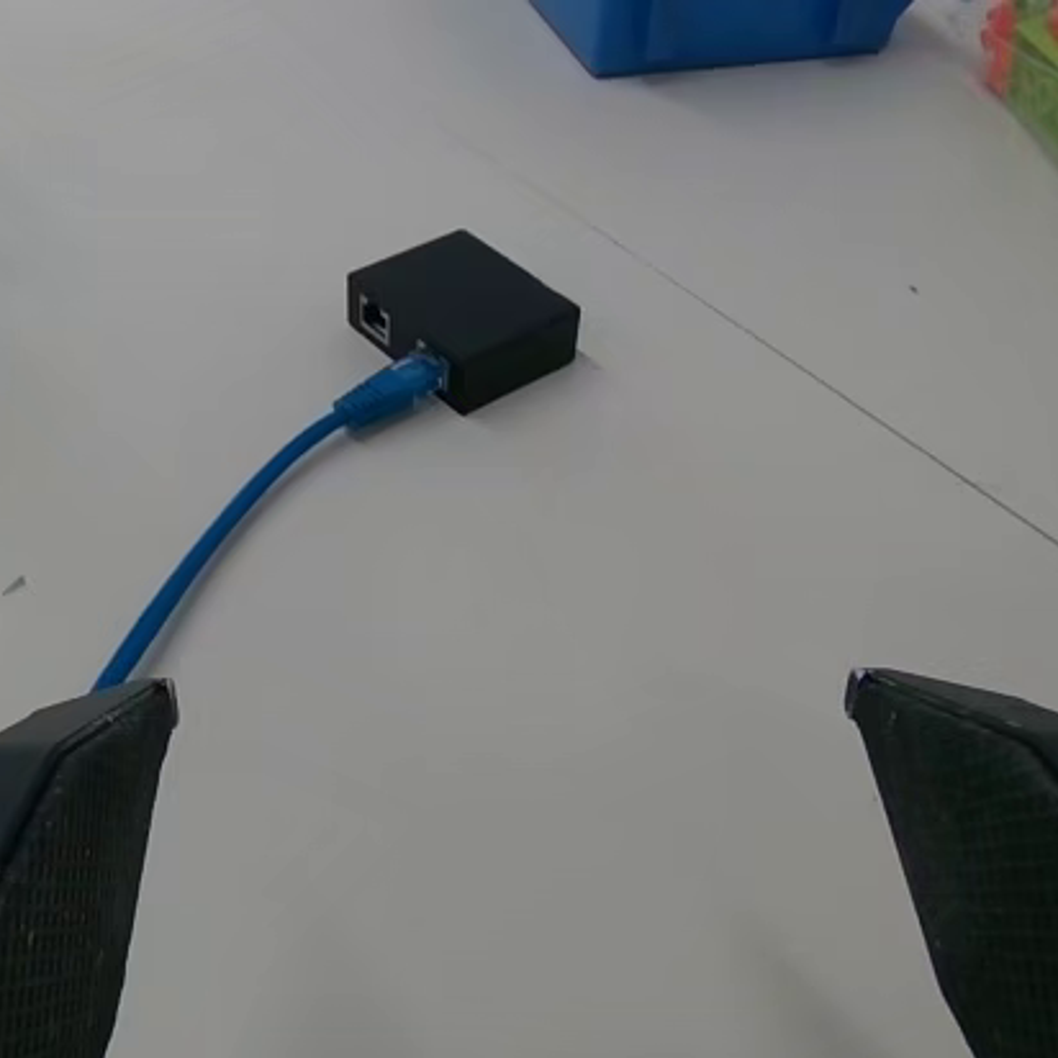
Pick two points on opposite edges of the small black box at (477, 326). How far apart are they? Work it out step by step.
True size ≈ 5.8 cm
Edge pixels: (391, 257), (539, 376)
Size in the image = √((539 − 391)² + (376 − 257)²) = 190 px
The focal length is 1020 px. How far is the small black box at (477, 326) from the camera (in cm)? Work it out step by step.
Depth = focal length × true size / size in the image = 1020 × 5.8 / 190 = 31.1 cm
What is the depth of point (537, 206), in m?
0.36
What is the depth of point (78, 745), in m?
0.08
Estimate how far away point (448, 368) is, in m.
0.28
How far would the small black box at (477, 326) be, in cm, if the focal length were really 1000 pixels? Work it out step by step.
Depth = focal length × true size / size in the image = 1000 × 5.8 / 190 = 30.5 cm
